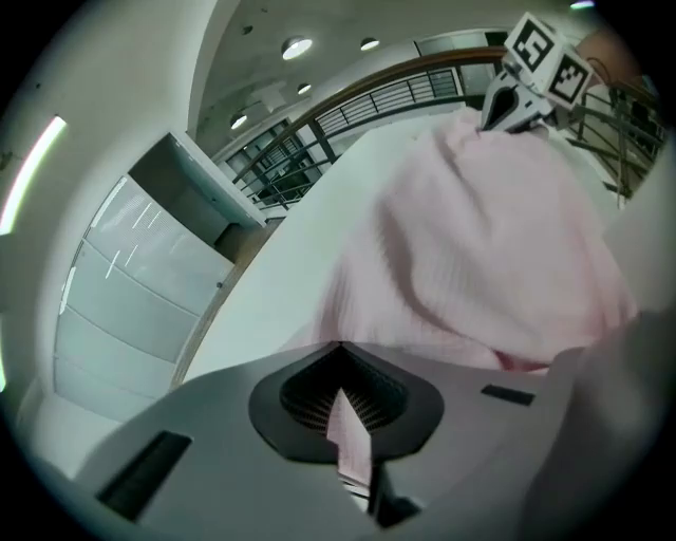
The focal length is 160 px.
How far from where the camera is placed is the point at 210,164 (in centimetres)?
184.4
